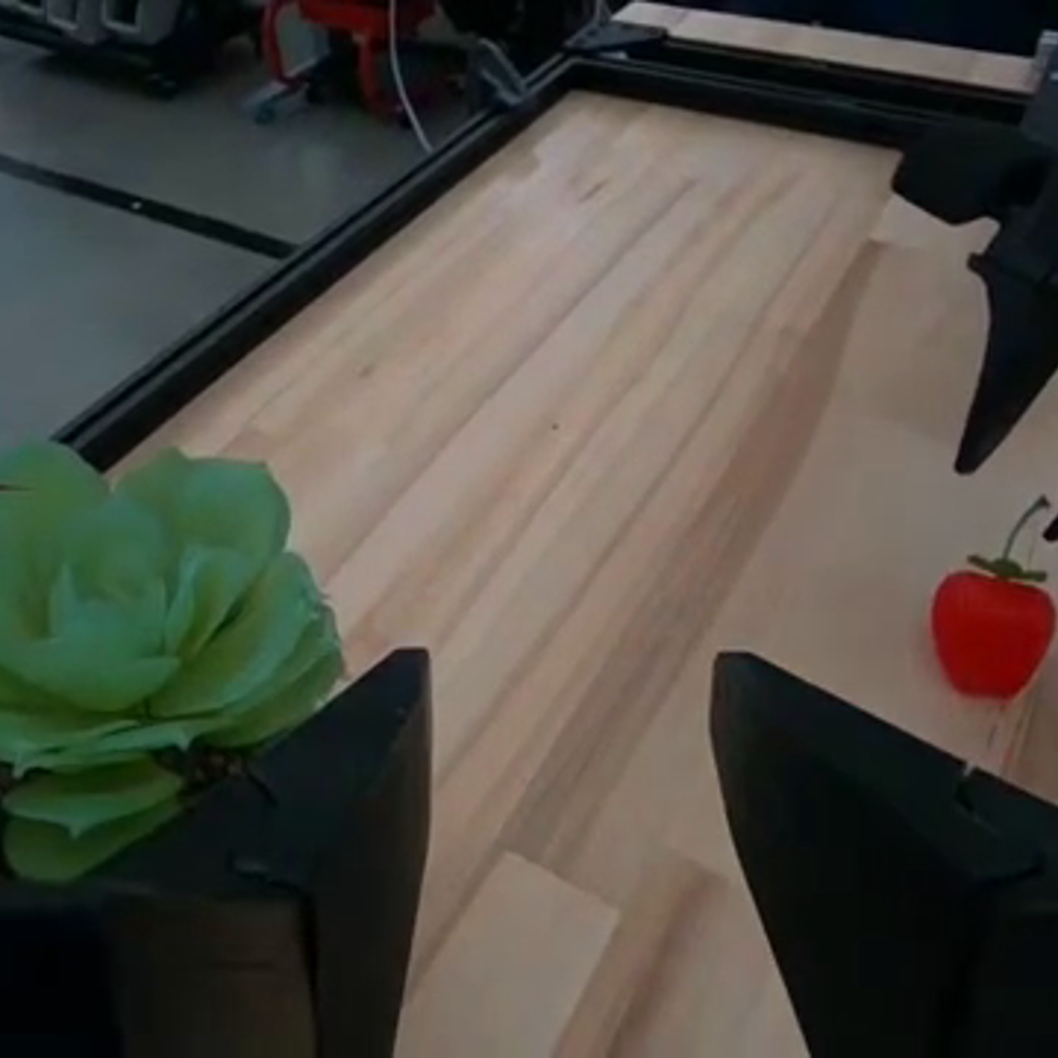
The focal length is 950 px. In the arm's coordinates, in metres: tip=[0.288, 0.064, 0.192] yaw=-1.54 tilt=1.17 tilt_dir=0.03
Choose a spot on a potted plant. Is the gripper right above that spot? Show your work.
Potted plant: at (66, 730)
Going straight down, the gripper lands: below the image
Error right in the image ≈ -0.082 m
Error up in the image ≈ 0.029 m
Image right, in the arm's axes = (cos(yaw), sin(yaw)) = (cos(-1.54), sin(-1.54)) = (0.031, -1.000)
Image up, in the arm's axes = (-sin(yaw), cos(yaw)) = (1.000, 0.031)
Move = error right × image right + error up × image up = -0.082 × (0.031, -1.000) + 0.029 × (1.000, 0.031) = (0.026, 0.083) m
Goal = tip + move = (0.288, 0.064) + (0.026, 0.083) = (0.314, 0.147) m
Length of the move = √(0.026² + 0.083²) = 0.087 m
Lined up (within 0.02 m)? 0.087 ≥ 0.02, so no
